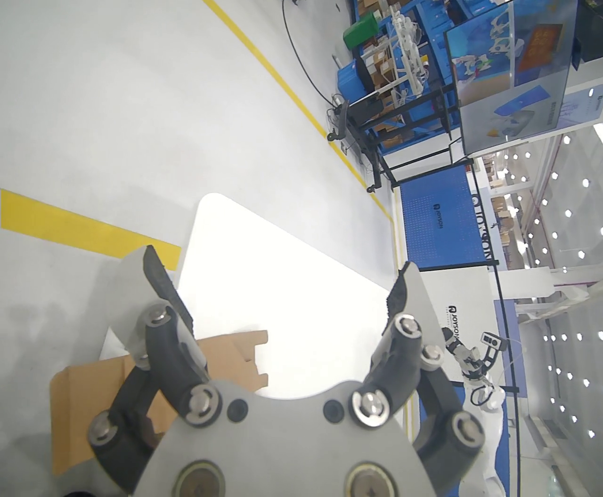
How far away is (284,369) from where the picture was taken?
1.194 ft

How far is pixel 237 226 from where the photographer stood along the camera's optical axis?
32.5 cm

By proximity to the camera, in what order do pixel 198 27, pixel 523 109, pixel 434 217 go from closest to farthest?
pixel 198 27 < pixel 523 109 < pixel 434 217

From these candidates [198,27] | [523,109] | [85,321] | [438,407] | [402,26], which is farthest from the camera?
[402,26]

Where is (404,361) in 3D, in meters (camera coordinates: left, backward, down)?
(-0.038, -0.072, 0.036)

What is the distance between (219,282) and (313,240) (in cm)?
140.2

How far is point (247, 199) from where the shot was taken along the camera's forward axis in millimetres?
1209

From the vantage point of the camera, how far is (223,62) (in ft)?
3.907

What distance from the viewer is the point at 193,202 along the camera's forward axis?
37.73 inches

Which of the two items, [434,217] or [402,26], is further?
[434,217]

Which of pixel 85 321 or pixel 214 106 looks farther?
pixel 214 106

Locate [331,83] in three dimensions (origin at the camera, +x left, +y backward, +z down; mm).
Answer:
(-467, -2349, -1813)

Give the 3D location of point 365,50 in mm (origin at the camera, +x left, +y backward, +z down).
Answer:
(-1067, -2949, -2777)

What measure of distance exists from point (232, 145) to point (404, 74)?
2.223 metres

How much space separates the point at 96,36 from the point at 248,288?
3.676ft

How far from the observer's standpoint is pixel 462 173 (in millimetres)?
3113

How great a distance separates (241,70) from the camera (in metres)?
1.294

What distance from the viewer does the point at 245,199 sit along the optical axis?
1192 millimetres

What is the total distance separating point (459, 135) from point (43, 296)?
3640 millimetres

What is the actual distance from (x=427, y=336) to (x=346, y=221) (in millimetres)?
2117

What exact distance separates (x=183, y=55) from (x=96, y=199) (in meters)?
0.824

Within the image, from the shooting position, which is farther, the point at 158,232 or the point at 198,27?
the point at 198,27

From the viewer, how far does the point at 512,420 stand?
2.043 meters
